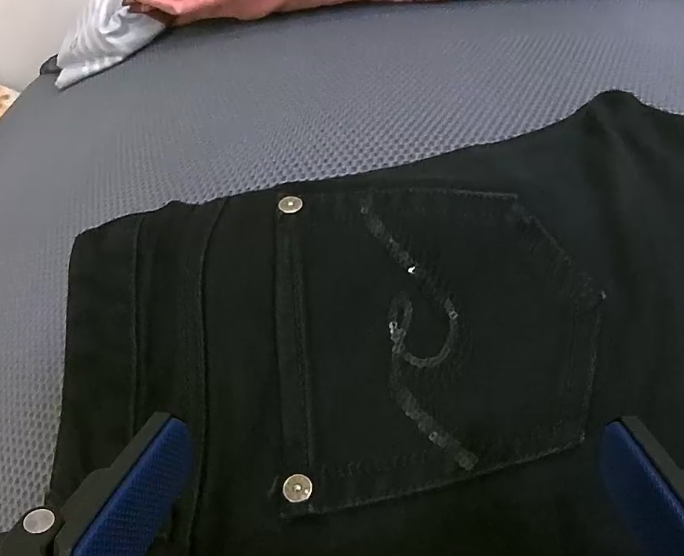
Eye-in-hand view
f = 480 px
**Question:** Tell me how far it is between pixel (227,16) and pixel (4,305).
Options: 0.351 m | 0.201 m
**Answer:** 0.351 m

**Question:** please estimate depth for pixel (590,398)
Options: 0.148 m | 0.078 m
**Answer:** 0.148 m

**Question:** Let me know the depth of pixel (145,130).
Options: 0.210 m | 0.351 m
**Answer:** 0.351 m

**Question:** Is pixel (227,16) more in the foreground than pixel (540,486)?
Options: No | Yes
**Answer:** No

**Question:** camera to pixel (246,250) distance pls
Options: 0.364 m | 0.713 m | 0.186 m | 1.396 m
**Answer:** 0.186 m

